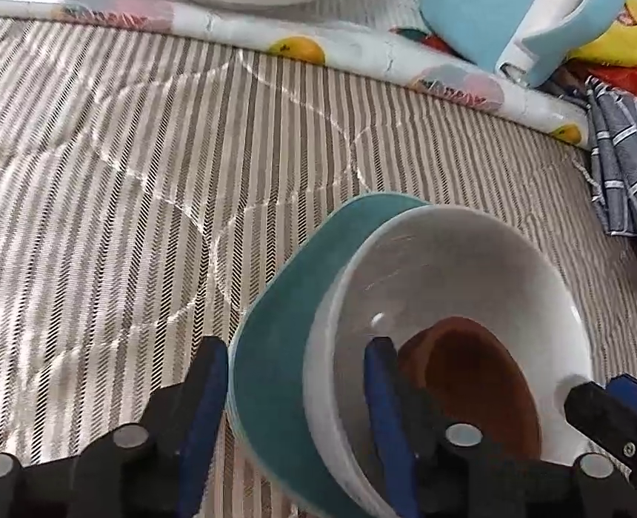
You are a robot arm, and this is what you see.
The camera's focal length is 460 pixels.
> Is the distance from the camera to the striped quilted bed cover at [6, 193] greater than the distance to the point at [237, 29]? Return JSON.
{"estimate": false}
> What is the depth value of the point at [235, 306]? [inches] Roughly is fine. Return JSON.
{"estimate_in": 8}
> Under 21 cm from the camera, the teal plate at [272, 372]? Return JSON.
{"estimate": true}
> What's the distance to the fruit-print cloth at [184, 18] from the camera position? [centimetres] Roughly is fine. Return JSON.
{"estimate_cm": 24}
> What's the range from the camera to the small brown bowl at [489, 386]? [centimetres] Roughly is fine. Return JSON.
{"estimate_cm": 16}
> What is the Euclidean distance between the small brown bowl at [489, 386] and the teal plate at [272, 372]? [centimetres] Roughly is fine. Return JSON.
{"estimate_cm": 8}
